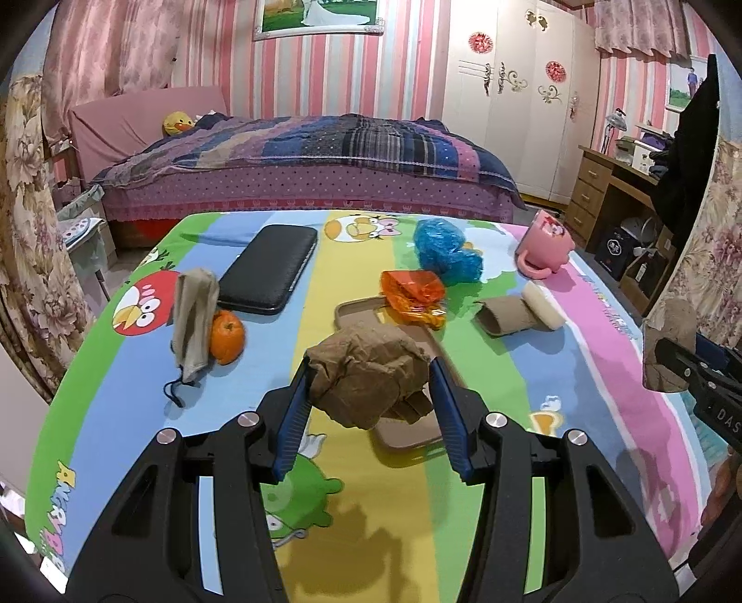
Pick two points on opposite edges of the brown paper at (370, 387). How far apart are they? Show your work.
Actual span ≈ 4.3 cm
Edge pixels: (365, 323), (373, 426)
Span in the image = sqrt((373 - 365)^2 + (426 - 323)^2) = 103 px
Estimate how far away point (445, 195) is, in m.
1.031
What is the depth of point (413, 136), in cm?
104.9
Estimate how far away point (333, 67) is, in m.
2.178
